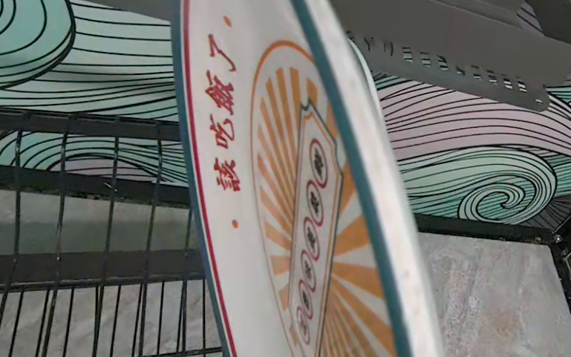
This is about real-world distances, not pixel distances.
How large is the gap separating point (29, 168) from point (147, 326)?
0.206 meters

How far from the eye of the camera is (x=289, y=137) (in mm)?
153

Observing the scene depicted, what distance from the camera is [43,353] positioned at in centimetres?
50.9

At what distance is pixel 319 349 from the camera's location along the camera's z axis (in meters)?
0.163

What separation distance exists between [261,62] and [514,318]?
2.028ft

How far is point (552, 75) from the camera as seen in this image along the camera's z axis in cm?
31.4

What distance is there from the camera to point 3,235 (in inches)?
22.36

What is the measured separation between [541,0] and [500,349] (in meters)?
0.427

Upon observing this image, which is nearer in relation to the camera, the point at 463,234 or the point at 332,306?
the point at 332,306

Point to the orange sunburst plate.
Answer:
(312, 190)

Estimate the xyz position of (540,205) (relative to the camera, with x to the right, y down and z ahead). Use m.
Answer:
(0.393, 0.042, 0.711)

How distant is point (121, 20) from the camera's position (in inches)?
19.88

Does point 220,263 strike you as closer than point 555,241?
Yes

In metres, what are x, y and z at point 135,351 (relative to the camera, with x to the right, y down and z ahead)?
(-0.124, 0.143, 0.525)

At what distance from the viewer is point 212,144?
8.03 inches

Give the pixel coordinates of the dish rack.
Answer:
[37, 266]

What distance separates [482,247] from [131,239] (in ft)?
1.472

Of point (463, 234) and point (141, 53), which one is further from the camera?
point (463, 234)

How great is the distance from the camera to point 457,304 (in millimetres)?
635

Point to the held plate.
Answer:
(312, 238)
